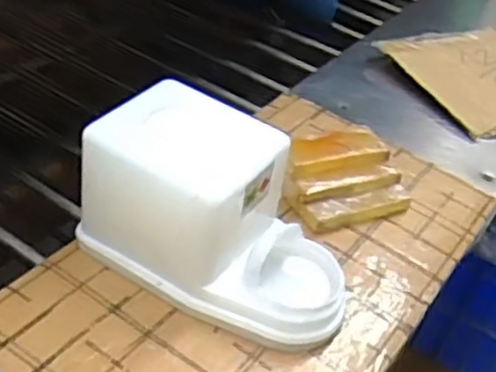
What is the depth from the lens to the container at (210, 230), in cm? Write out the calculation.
Edges: (81, 145), (344, 277)
Physical size across the view ≈ 20.1 cm
Apparent size = √((344 - 81)² + (277 - 145)²) = 294 px
Focal length ≈ 700 px
Depth = focal length · physical size / apparent size = 700 · 20.1 / 294 = 47.9 cm
